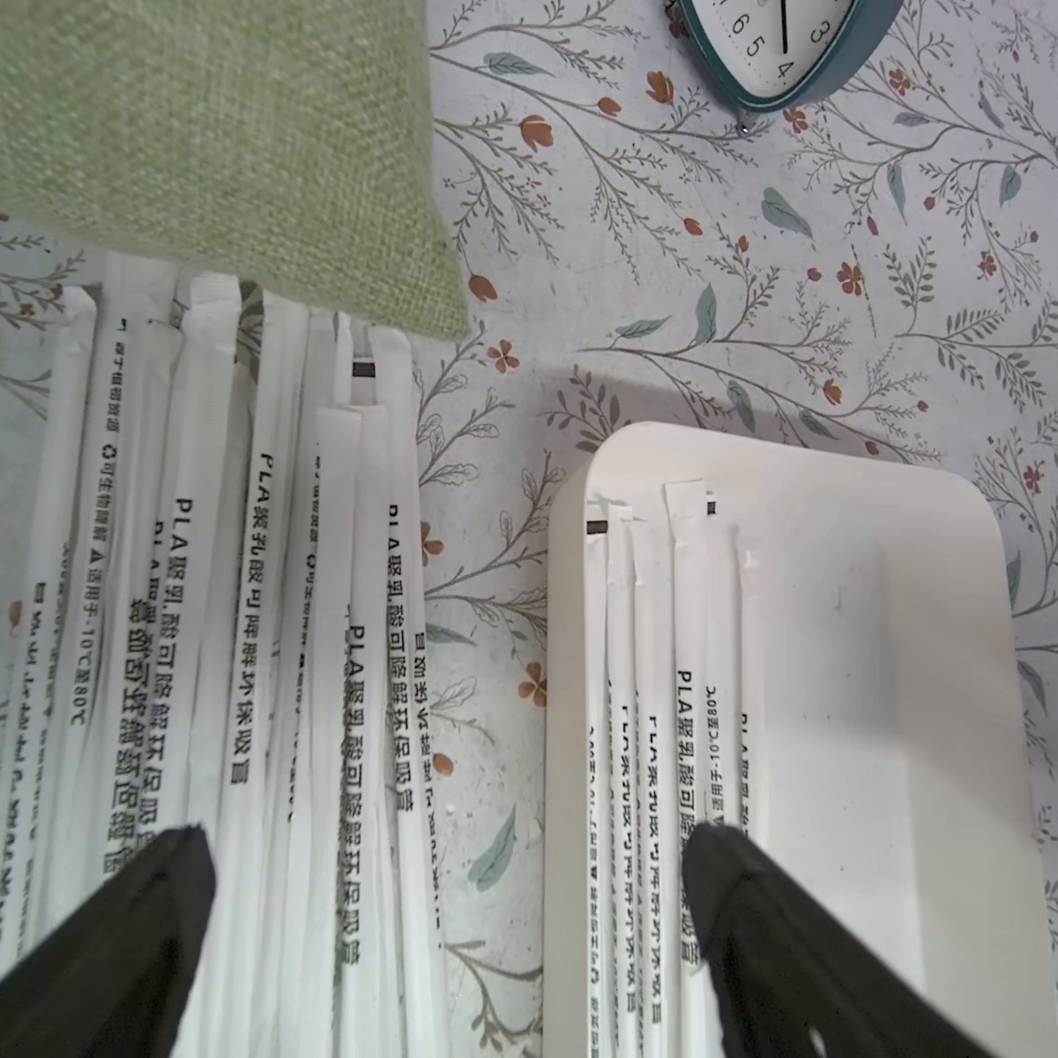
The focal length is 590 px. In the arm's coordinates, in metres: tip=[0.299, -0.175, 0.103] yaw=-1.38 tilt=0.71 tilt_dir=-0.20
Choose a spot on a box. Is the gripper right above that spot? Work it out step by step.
Box: at (875, 641)
Going straight down, the gripper lands at: (374, 758)
Error right in the image ≈ 0.210 m
Error up in the image ≈ 0.030 m
Image right, in the arm's axes = (cos(yaw), sin(yaw)) = (cos(-1.38), sin(-1.38)) = (0.190, -0.982)
Image up, in the arm's axes = (-sin(yaw), cos(yaw)) = (0.982, 0.190)
Move = error right * image right + error up * image up = 0.210 * (0.190, -0.982) + 0.030 * (0.982, 0.190) = (0.069, -0.201) m
Goal = tip + move = (0.299, -0.175) + (0.069, -0.201) = (0.368, -0.376) m
Distance to move = sqrt(0.069^2 + (-0.201)^2) = 0.213 m
Lined up (within 0.02 m)? 0.213 >= 0.02, so no
